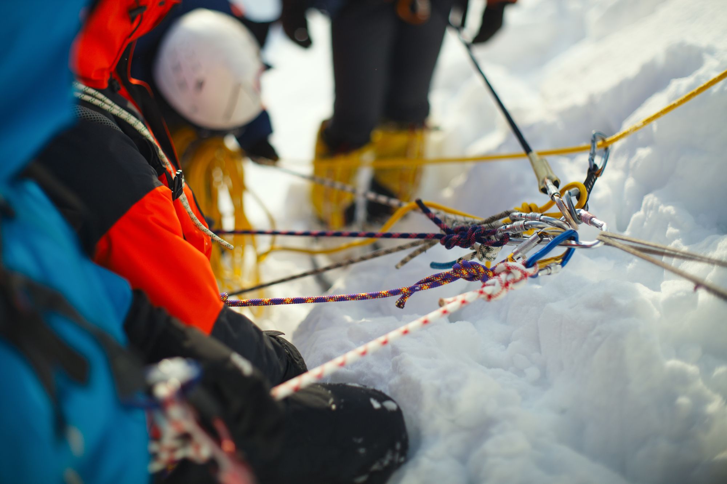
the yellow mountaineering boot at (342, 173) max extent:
0.3 metres
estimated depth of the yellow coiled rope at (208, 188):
1.6 metres
